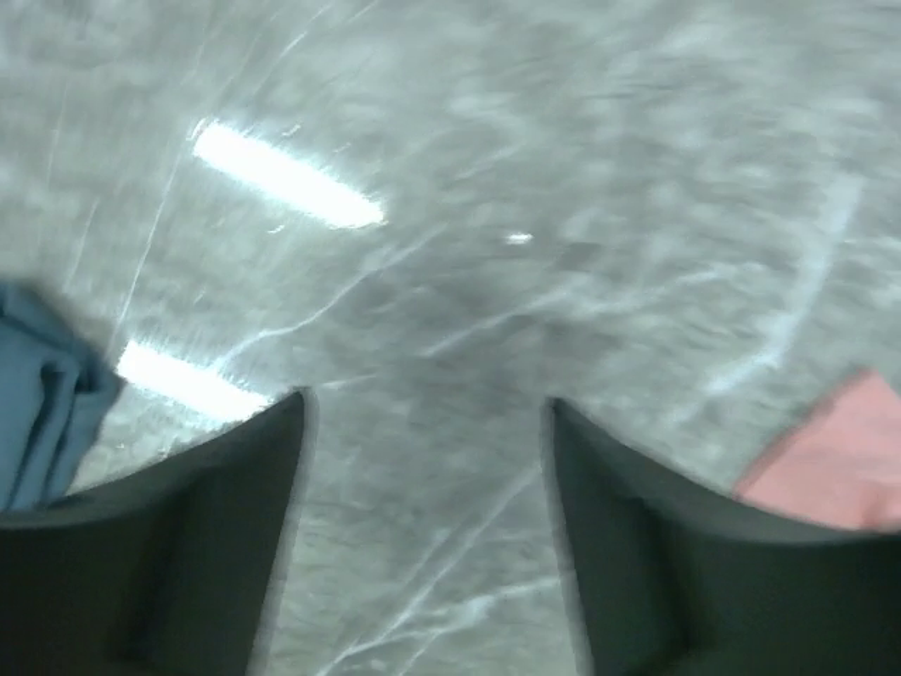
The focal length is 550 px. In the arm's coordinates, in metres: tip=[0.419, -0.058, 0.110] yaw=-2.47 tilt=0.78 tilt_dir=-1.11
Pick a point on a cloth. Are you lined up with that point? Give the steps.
Cloth: pixel (58, 386)
Spot straight below the gripper: (393, 354)
Error right in the image: about -0.125 m
Error up in the image: about -0.006 m
Image right, in the arm's axes = (cos(yaw), sin(yaw)) = (cos(-2.47), sin(-2.47)) = (-0.783, -0.622)
Image up, in the arm's axes = (-sin(yaw), cos(yaw)) = (0.622, -0.783)
Move = error right * image right + error up * image up = -0.125 * (-0.783, -0.622) + (-0.006) * (0.622, -0.783) = (0.094, 0.082) m
Goal = tip + move = (0.419, -0.058) + (0.094, 0.082) = (0.513, 0.024) m
Distance to move = sqrt(0.094^2 + 0.082^2) = 0.125 m
Lined up (within 0.02 m)? 0.125 >= 0.02, so no
